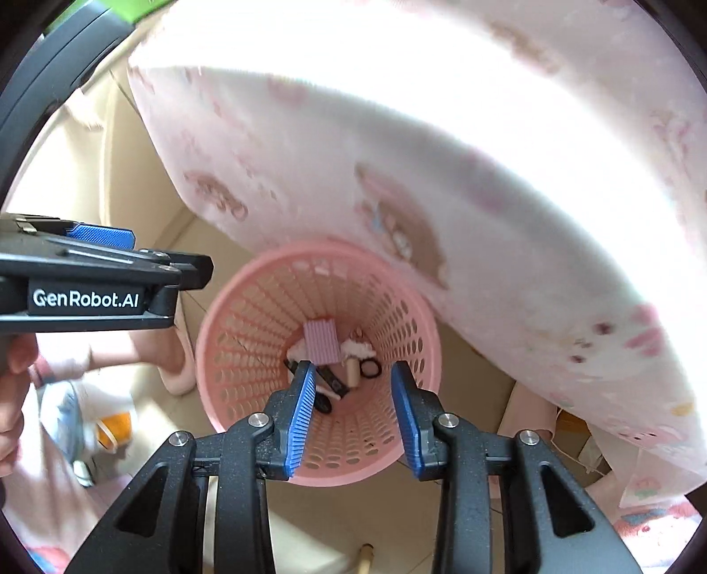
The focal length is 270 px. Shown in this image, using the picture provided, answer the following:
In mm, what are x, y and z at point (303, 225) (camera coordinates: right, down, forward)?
(-54, -67, 287)

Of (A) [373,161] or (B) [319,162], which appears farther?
(B) [319,162]

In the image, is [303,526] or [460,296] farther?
[303,526]

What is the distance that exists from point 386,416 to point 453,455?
280 millimetres

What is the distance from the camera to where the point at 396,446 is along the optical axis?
220 mm

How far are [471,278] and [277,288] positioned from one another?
259 mm

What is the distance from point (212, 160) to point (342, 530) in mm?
607

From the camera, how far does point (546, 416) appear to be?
342mm

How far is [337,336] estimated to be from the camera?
45.6 centimetres

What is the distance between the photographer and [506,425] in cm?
38.8

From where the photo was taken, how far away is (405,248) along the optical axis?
133 mm

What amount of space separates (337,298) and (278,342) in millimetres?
124

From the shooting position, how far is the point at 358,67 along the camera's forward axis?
2.57 inches

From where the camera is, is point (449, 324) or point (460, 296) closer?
point (460, 296)

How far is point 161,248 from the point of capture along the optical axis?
1.639 feet

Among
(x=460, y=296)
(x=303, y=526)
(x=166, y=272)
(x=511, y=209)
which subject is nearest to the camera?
(x=511, y=209)

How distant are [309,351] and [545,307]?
0.401 m

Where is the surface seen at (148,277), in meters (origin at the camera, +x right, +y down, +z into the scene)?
(-0.069, -0.004, 0.074)

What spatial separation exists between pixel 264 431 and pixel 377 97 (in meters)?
0.102

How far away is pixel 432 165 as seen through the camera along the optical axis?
6.7cm

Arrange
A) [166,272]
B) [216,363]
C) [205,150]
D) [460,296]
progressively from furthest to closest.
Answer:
[216,363] → [205,150] → [460,296] → [166,272]

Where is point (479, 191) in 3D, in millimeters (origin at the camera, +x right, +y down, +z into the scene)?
(33, -25, 63)

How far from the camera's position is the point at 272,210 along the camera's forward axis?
0.952ft
